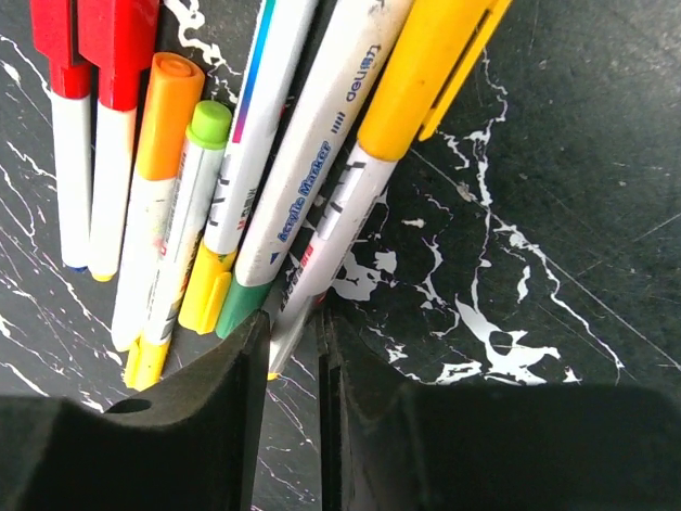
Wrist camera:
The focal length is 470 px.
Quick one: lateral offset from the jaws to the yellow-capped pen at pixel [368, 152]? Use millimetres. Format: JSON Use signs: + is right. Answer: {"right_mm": 19}
